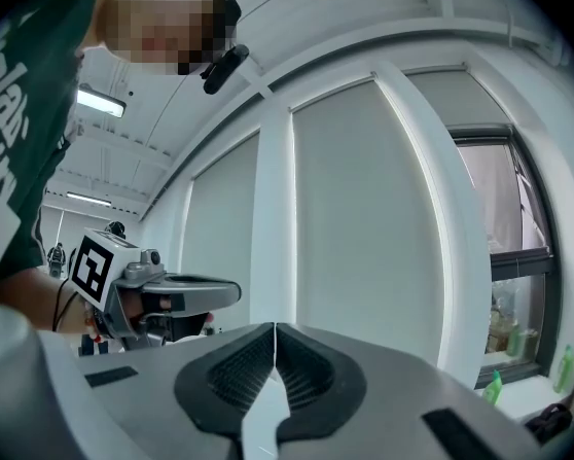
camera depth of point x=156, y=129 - 4.9 ft
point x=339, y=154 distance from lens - 3.1 ft
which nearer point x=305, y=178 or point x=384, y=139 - point x=384, y=139
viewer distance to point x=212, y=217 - 5.2 ft
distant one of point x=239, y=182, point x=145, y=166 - point x=145, y=166
